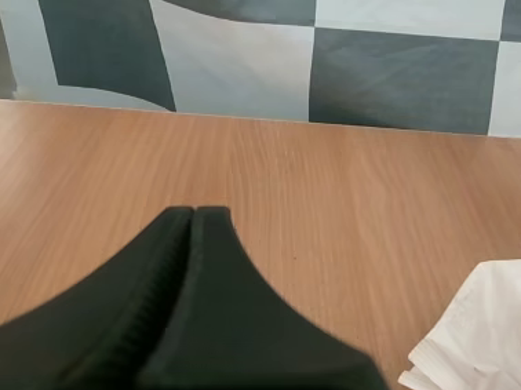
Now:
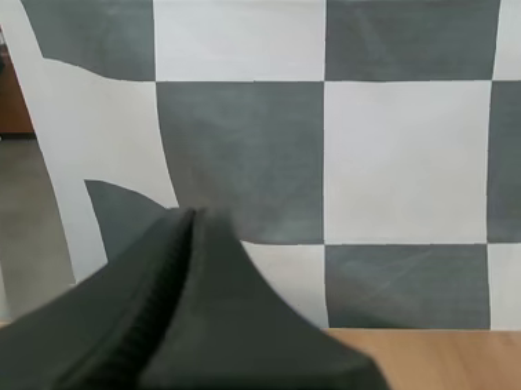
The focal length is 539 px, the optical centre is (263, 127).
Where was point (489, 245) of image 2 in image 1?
[502, 44]
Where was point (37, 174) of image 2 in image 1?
hidden
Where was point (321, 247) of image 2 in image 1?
[311, 30]
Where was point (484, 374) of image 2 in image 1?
[479, 172]
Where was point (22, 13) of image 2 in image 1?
out of view
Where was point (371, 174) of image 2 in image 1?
out of view
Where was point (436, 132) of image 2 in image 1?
out of view
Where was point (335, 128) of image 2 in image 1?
out of view
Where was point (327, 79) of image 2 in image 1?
out of view
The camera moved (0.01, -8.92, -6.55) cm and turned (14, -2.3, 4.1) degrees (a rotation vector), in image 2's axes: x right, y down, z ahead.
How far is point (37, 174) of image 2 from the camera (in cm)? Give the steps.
In image 1: hidden, so can't triangulate
Estimated depth: about 288.8 cm
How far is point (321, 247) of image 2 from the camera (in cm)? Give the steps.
In image 1: (311, 30)
Lens distortion: small
Corrected for the turn = (311, 30) rotated by (-14, 2.3, -4.1) degrees = (330, 159)
Disparity in y = 159 - 247 = -88 px
Pixels from centre = 159 - 127 = 32 px
Depth = (focal length * move down - pixels from centre * move ahead) / disparity = (539 * (-8.92) - 32 * (-6.55)) / (-88) = (-4807.88 - (-209.6)) / (-88) = -4598.28 / (-88) = 52.3 cm
